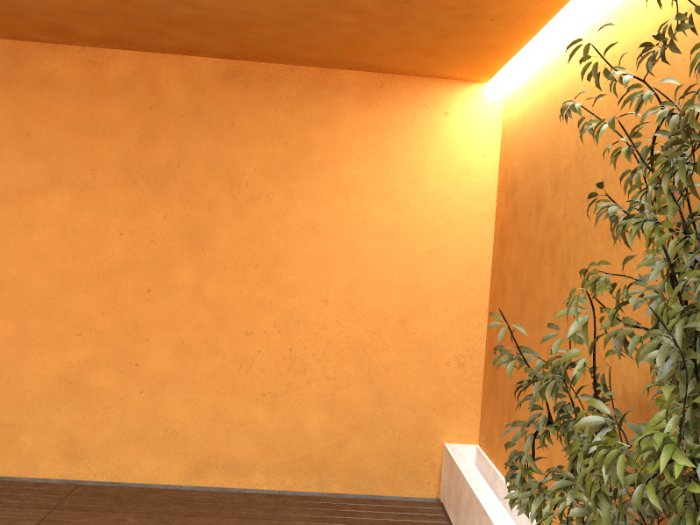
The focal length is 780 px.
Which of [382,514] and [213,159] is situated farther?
[213,159]

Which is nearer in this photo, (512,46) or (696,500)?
(696,500)

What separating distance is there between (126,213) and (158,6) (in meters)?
1.63

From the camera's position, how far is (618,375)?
3081mm

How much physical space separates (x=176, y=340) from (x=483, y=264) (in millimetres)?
2236

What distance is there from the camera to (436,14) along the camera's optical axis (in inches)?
160

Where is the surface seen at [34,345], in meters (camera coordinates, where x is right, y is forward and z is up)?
(-2.18, 5.46, -0.57)

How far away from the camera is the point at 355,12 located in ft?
13.6

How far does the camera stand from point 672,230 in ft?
7.14

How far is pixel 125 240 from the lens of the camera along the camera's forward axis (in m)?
5.47

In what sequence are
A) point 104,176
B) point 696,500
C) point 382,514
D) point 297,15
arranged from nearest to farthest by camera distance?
point 696,500 → point 297,15 → point 382,514 → point 104,176

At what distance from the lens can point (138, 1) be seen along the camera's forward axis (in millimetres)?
4272

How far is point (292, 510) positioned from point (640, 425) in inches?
130

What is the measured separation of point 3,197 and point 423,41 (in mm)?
3063

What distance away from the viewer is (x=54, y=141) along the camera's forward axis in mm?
5440

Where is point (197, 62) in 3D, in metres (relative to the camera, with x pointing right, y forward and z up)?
(-1.06, 5.46, 1.39)

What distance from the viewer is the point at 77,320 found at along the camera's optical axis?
547 cm

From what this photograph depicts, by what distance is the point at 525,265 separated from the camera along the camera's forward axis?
4620 millimetres

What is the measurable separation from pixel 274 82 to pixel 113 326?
6.67 ft

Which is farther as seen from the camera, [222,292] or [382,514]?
[222,292]

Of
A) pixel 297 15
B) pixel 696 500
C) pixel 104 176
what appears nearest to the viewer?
pixel 696 500

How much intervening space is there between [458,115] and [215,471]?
3.05m

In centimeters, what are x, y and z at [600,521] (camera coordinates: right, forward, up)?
(62, 191, -64)
